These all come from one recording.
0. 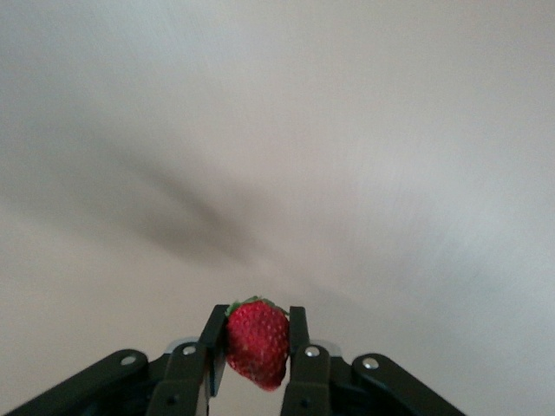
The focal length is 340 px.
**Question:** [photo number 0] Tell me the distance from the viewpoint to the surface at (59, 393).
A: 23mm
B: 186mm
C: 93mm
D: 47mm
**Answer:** C: 93mm

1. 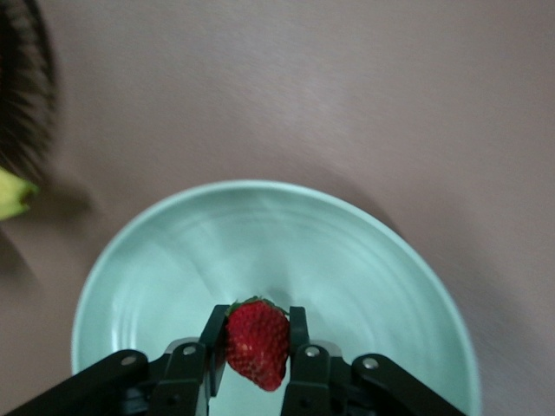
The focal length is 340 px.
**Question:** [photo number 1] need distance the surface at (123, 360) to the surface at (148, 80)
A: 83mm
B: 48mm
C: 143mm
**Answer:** C: 143mm

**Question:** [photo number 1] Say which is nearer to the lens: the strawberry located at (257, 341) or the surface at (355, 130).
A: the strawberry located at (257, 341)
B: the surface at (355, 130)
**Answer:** A: the strawberry located at (257, 341)

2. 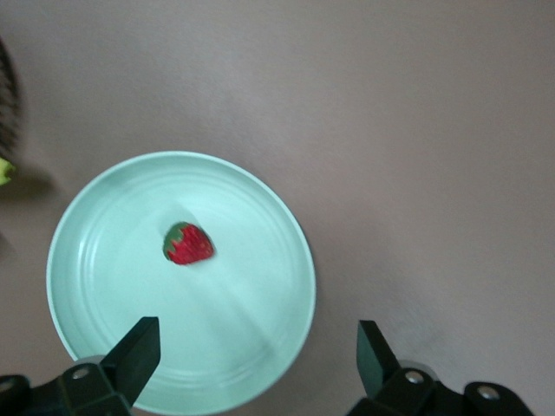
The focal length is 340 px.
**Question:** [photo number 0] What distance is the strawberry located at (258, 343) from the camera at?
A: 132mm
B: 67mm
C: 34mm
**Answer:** A: 132mm

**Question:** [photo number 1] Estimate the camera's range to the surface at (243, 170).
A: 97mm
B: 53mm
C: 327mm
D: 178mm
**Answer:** D: 178mm

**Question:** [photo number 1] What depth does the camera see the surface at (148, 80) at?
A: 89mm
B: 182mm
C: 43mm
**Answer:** B: 182mm

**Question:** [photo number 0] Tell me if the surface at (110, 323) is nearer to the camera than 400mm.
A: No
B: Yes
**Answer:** B: Yes

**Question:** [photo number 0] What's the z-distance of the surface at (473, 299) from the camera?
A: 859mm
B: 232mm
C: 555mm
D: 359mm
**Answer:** B: 232mm

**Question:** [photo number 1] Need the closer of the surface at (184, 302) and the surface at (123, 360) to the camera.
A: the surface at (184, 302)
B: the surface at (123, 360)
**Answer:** B: the surface at (123, 360)

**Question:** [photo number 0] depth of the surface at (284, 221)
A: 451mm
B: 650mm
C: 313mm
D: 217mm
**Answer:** D: 217mm

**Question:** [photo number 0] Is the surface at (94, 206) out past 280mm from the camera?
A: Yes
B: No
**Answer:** B: No

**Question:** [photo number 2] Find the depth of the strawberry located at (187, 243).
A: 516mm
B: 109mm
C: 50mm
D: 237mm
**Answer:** D: 237mm

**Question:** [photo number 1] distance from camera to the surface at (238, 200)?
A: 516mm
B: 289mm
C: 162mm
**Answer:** C: 162mm

